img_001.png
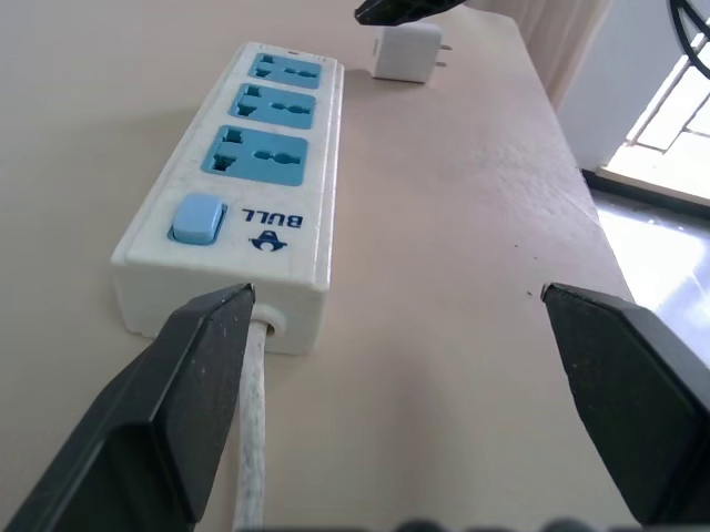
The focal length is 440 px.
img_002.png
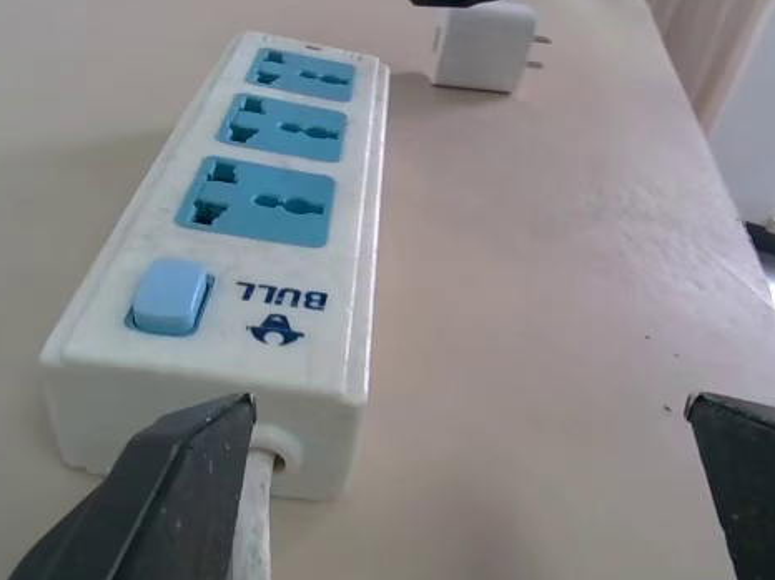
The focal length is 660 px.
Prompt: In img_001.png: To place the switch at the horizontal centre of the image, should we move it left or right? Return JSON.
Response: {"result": "right"}

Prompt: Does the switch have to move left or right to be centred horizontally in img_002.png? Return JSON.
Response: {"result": "right"}

